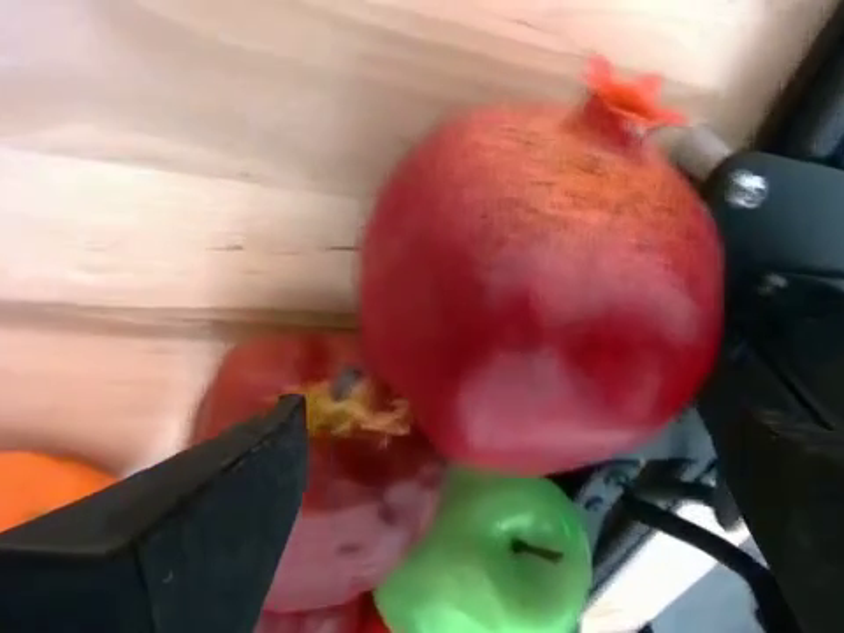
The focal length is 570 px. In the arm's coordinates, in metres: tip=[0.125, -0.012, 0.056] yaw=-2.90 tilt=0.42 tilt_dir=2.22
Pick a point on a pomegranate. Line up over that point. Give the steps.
Pomegranate: at (544, 289)
Where the gripper would land: (524, 415)
Offset right in the image ≈ 0.004 m
Offset up in the image ≈ 0.025 m
Image right, in the arm's axes = (cos(yaw), sin(yaw)) = (cos(-2.90), sin(-2.90)) = (-0.971, -0.239)
Image up, in the arm's axes = (-sin(yaw), cos(yaw)) = (0.239, -0.971)
Move = offset right · image right + offset up · image up = 0.004 · (-0.971, -0.239) + 0.025 · (0.239, -0.971) = (0.002, -0.025) m
Goal = tip + move = (0.125, -0.012) + (0.002, -0.025) = (0.127, -0.037) m
Length of the move = √(0.002² + (-0.025)²) = 0.025 m
Lined up before moving (within 0.02 m)? 0.025 ≥ 0.02, so no
